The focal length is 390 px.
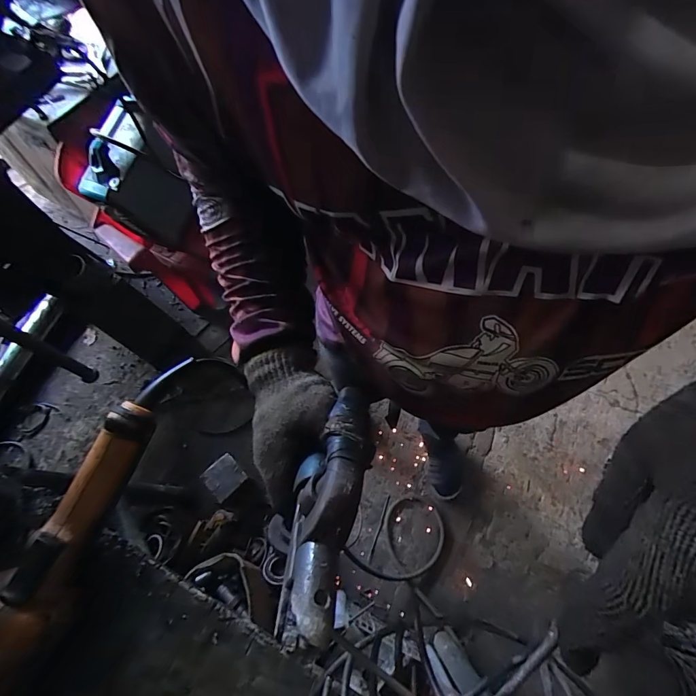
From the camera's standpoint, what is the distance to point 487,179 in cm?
16.1

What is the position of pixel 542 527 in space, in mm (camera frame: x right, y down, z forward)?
(562, 519, 1126)

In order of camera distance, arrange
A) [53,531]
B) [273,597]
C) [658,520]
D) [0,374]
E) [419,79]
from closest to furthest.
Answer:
[419,79] < [658,520] < [53,531] < [273,597] < [0,374]

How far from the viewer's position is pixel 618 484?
186mm

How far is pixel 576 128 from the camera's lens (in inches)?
5.56

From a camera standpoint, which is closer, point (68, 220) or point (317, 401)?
point (317, 401)

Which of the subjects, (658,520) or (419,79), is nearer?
(419,79)

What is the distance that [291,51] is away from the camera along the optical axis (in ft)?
0.489

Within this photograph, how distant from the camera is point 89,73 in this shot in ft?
3.498

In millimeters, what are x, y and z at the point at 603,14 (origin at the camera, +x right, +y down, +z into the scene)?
(74, -97, 113)

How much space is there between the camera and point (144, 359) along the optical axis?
4.154 feet

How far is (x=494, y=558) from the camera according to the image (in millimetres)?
1094

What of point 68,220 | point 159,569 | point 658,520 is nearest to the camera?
point 658,520

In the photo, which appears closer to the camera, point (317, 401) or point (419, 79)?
point (419, 79)

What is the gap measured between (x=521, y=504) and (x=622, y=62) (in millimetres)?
1244

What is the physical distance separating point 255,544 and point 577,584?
0.871m

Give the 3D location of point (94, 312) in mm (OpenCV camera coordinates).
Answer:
(-753, -106, 1160)

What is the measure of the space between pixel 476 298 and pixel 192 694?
1.113 feet

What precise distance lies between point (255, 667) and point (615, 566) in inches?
10.14

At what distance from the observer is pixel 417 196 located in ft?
0.596

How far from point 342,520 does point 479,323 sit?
0.151m

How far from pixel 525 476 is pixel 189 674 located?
44.16 inches

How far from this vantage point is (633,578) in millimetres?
157
